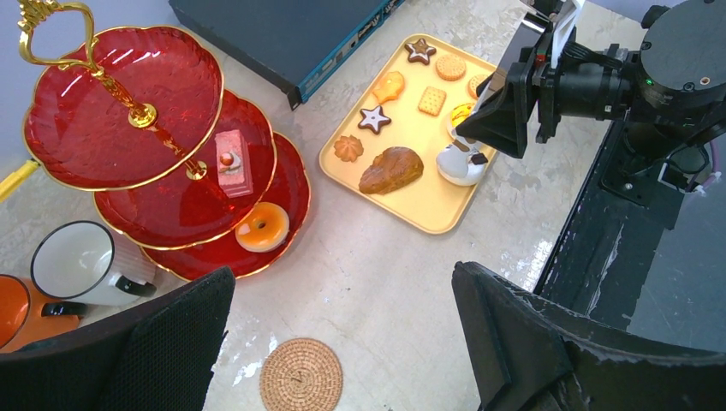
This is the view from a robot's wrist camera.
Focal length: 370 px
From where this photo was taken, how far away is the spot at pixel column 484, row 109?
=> 36.3 centimeters
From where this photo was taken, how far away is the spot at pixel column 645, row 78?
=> 24.5 centimeters
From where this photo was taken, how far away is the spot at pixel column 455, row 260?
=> 49.7 centimeters
